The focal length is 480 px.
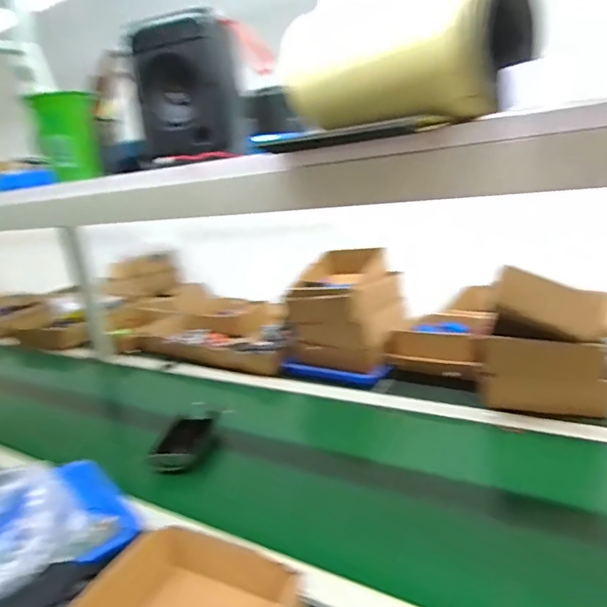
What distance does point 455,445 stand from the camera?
3.582ft

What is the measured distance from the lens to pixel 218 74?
1.682ft

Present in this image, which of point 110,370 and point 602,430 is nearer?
point 602,430

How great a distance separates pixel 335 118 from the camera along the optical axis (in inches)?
15.90

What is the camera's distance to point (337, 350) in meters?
1.124

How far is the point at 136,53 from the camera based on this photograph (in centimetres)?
50.7

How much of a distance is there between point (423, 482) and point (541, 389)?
353mm

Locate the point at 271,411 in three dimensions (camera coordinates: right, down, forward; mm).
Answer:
(-79, 261, 1173)

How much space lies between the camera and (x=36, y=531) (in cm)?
58.9

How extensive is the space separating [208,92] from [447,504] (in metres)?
0.953

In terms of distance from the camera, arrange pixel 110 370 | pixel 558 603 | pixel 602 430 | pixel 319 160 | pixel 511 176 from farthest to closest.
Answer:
pixel 110 370
pixel 558 603
pixel 602 430
pixel 319 160
pixel 511 176

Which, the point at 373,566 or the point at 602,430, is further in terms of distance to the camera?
the point at 373,566

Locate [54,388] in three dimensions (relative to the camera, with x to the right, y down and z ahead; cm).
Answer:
(-68.6, 23.4, 131.6)

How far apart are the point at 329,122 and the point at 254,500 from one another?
78.3cm

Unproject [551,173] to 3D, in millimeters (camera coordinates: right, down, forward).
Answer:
(182, -95, 359)

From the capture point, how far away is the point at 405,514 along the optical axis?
1.060 m

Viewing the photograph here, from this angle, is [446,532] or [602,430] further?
[446,532]

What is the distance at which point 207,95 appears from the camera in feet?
1.728

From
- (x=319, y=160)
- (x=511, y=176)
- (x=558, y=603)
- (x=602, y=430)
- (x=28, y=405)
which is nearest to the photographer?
(x=511, y=176)

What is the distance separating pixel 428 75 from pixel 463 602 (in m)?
1.059

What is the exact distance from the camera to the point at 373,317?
108.4cm

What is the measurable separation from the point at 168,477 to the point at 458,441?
0.632 m

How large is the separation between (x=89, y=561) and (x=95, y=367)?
899 mm
